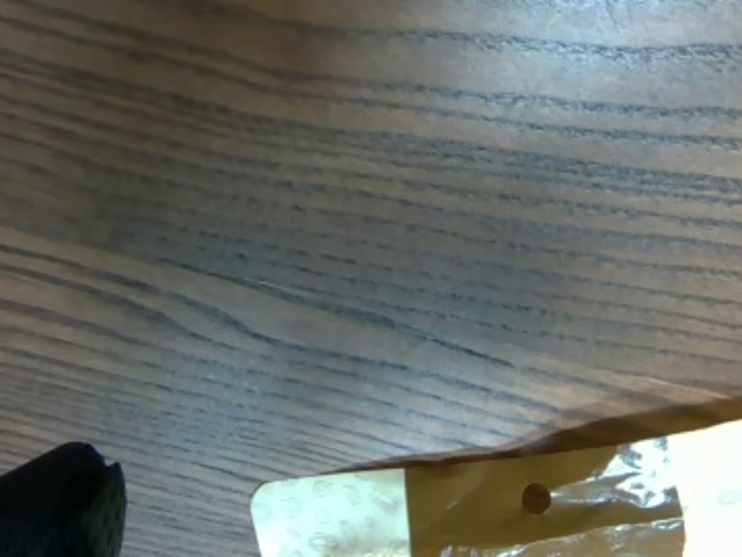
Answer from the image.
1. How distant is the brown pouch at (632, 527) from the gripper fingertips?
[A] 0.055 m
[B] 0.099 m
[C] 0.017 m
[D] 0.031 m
B
